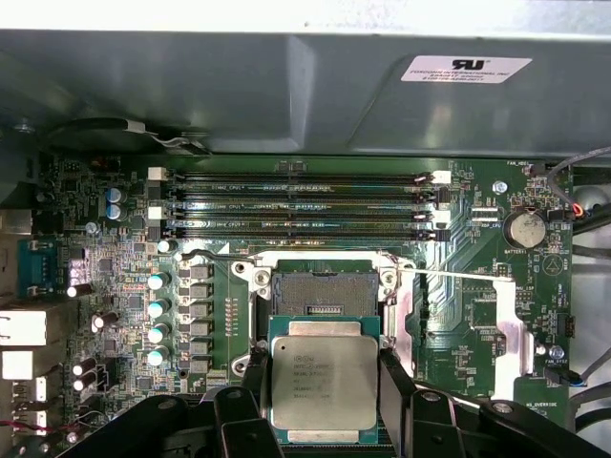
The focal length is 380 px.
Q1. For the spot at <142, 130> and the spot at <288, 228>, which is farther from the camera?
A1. The spot at <288, 228>

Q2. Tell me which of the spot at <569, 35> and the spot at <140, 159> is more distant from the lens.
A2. The spot at <140, 159>

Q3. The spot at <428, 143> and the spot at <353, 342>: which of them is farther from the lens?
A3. The spot at <428, 143>

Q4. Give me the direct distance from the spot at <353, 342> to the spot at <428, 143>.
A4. 4.2 inches

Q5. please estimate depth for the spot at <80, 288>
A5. 8.0 inches

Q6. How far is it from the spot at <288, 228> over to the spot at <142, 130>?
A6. 3.5 inches

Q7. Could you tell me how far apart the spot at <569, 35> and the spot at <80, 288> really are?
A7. 8.9 inches

